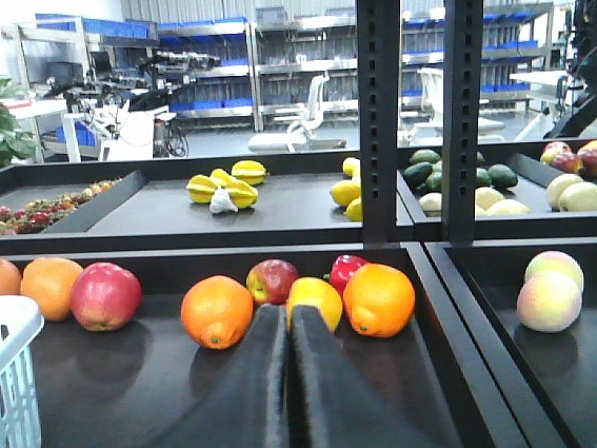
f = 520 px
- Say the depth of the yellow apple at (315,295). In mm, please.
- That's 656 mm.
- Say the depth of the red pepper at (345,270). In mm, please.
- That's 751 mm.
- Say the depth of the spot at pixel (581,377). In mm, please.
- That's 584 mm.
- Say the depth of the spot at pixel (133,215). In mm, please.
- That's 1295 mm.
